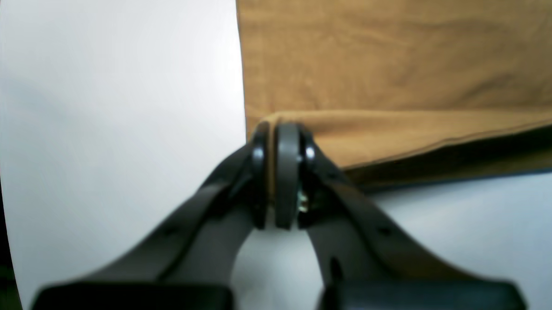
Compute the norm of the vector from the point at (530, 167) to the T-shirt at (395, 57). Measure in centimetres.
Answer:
17.6 cm
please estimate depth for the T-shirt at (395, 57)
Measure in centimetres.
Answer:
24.6 cm
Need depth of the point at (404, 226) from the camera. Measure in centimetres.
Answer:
24.5 cm
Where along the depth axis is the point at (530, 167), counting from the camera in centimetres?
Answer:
24.7 cm
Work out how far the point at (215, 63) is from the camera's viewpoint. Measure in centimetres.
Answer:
23.9 cm
